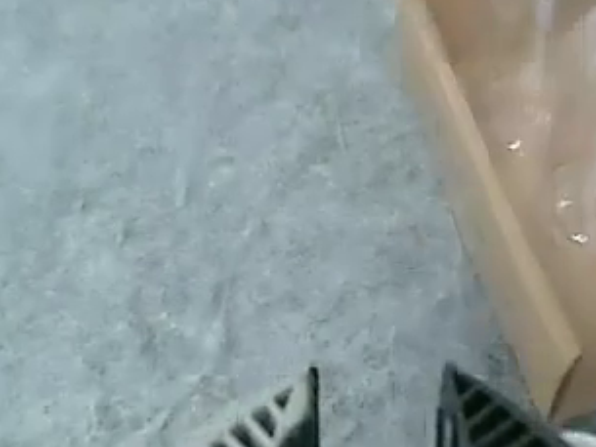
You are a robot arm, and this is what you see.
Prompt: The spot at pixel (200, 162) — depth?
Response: Somewhere near 37.1 cm.

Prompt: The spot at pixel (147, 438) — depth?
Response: Somewhere near 30.6 cm.

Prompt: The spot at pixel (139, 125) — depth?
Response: Somewhere near 38.8 cm.

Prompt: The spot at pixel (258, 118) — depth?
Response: Somewhere near 37.9 cm.

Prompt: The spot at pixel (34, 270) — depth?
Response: Somewhere near 35.2 cm.

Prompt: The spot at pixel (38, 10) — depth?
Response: Somewhere near 43.3 cm.

